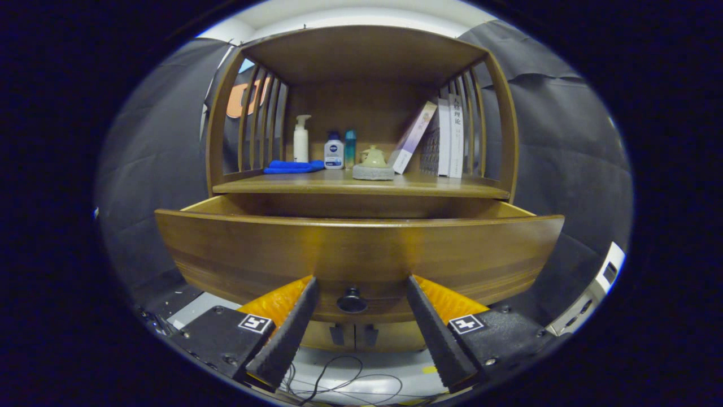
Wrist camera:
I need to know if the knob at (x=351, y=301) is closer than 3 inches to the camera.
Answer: nope
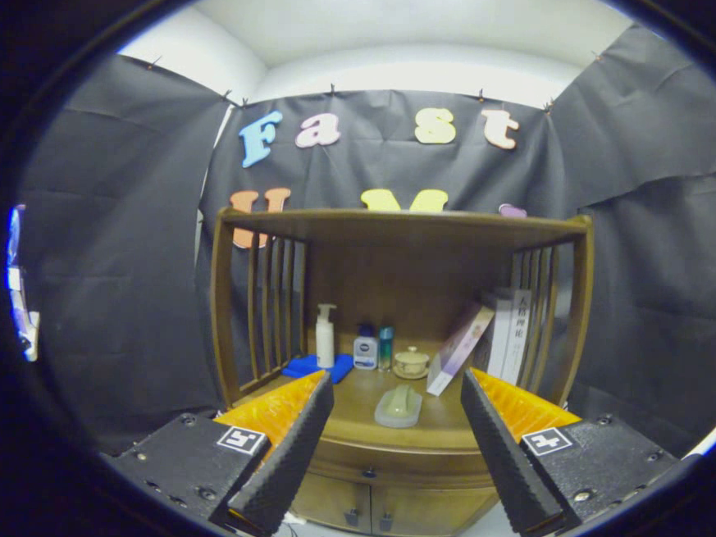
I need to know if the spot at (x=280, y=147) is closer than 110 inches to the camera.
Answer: yep
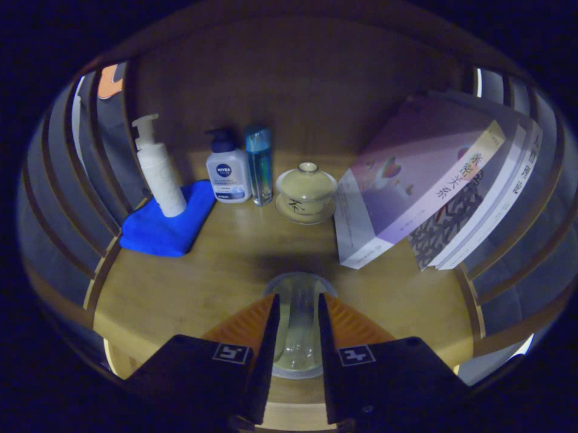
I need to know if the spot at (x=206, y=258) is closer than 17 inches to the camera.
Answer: yep
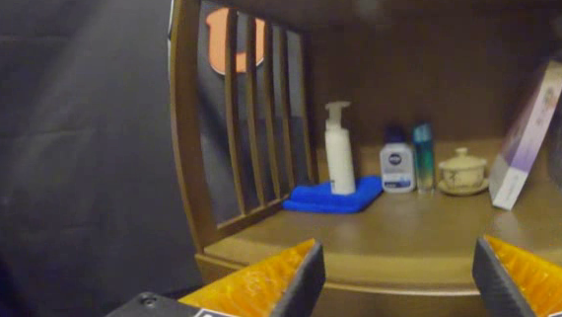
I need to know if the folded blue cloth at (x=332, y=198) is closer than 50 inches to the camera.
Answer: yep
